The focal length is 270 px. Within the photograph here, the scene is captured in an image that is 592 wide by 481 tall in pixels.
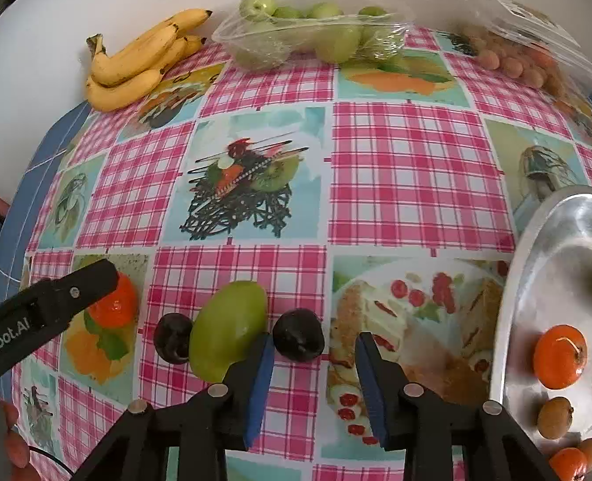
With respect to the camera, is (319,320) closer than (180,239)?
Yes

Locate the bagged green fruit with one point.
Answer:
[313, 34]

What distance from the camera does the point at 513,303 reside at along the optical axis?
92mm

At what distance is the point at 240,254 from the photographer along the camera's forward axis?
0.540ft

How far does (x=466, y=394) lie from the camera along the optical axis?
0.351 feet

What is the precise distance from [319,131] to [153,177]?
14.5 cm

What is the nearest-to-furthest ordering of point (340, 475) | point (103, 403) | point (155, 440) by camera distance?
point (155, 440), point (340, 475), point (103, 403)

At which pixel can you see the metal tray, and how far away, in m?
(529, 250), 0.100 m

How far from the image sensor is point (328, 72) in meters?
0.22

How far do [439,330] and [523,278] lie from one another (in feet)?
0.20

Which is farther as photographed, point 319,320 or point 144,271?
point 144,271

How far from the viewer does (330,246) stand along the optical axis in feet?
0.51

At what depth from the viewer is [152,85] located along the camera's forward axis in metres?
0.27

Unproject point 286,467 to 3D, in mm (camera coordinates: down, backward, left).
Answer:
(124, -110, 8)

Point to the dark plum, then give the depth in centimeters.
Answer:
[299,335], 12.0 centimeters

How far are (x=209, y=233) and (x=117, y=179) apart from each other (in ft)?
0.48

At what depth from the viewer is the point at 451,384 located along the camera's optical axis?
112 mm

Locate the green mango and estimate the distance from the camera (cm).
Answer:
(228, 329), 11.4 cm

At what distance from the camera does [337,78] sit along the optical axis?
8.34 inches

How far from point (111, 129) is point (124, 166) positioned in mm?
110

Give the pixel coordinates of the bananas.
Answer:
(137, 70)

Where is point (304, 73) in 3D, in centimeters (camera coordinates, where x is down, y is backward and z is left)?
(-16.2, -22.5, -0.6)
